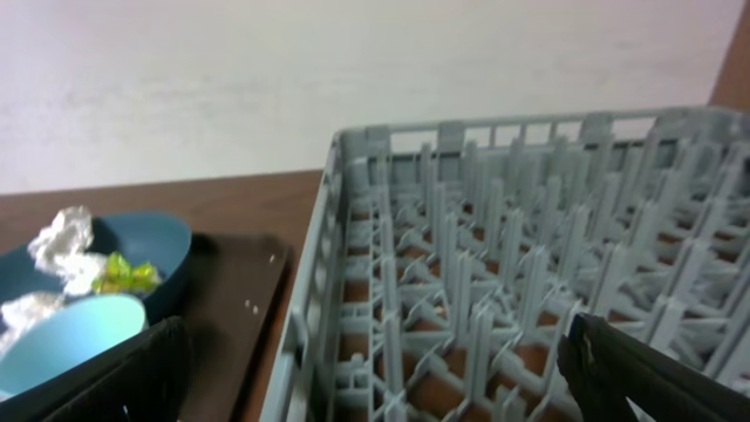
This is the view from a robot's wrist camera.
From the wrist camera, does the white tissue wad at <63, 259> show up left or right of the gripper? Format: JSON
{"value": "left"}

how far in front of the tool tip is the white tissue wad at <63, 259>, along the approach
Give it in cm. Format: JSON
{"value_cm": 25.3}

